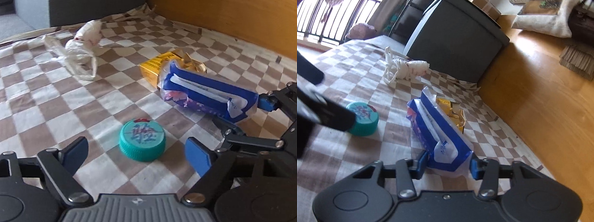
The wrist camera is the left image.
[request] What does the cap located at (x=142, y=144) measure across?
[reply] 4.7 centimeters.
